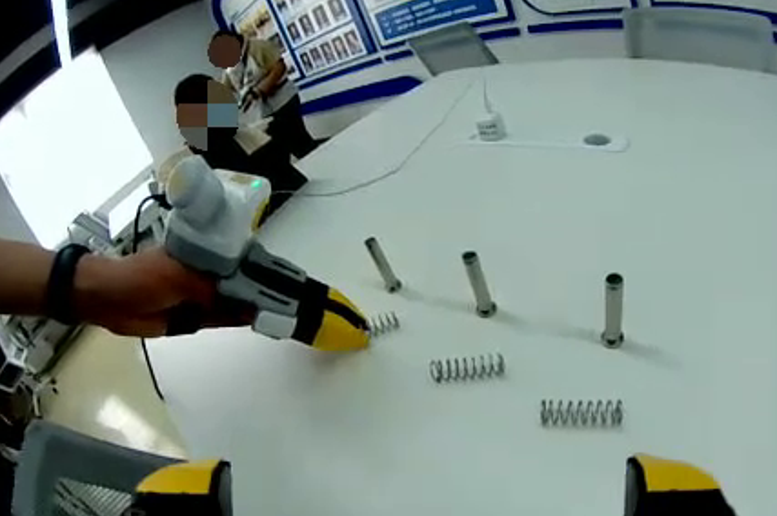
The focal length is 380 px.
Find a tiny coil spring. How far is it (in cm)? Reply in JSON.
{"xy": [488, 366], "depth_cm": 26.4}
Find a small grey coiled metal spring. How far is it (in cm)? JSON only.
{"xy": [383, 324], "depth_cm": 33.3}
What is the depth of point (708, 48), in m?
0.630
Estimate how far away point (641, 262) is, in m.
0.288
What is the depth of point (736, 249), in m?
0.256
